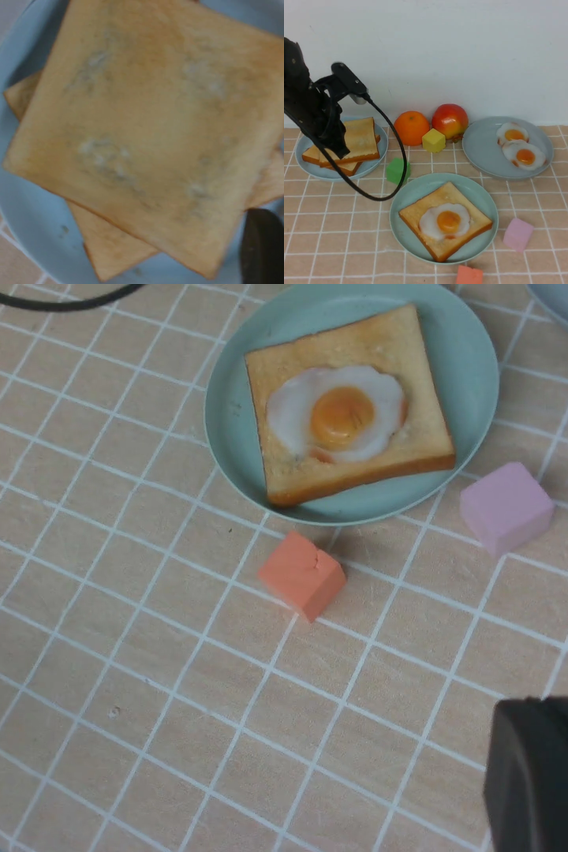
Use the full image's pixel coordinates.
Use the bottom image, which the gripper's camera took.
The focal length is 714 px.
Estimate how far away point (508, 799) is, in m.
0.090
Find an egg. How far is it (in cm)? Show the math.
Pixel: (339, 415)
Edges: (267, 418), (406, 410)
Size in pixels = √((406 − 267)² + (418 − 410)²) = 139 px
True size ≈ 8.6 cm
Distance = focal length × true size ÷ size in pixels = 714 × 8.6 ÷ 139 = 44.2 cm
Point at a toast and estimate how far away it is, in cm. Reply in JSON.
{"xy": [422, 441], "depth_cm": 42.9}
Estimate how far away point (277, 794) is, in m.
0.405
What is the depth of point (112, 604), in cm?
47.0
